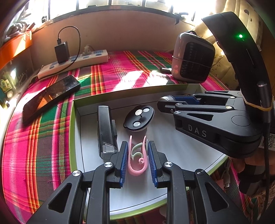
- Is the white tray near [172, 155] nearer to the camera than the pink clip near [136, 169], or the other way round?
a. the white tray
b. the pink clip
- b. the pink clip
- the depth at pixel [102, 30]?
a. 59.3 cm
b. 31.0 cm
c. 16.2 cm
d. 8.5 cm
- b. 31.0 cm
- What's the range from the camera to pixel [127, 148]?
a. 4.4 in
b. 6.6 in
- a. 4.4 in
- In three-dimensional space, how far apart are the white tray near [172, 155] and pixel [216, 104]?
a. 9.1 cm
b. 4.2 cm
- a. 9.1 cm
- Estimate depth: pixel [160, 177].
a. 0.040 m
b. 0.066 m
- b. 0.066 m
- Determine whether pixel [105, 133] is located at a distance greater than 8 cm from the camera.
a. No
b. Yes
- b. Yes
